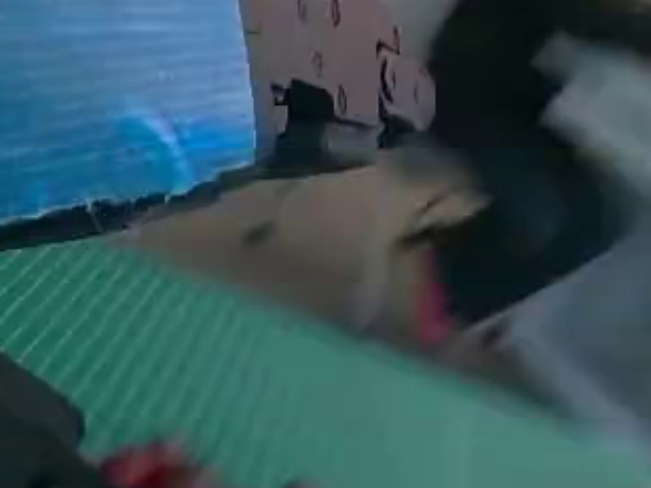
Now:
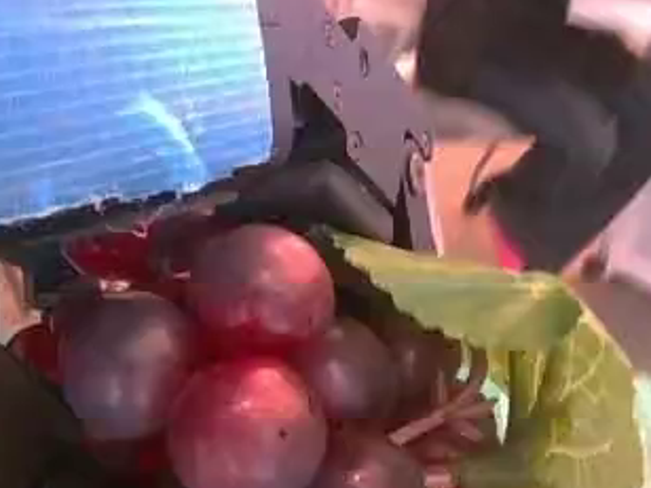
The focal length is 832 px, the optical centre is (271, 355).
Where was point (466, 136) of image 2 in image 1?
[420, 173]
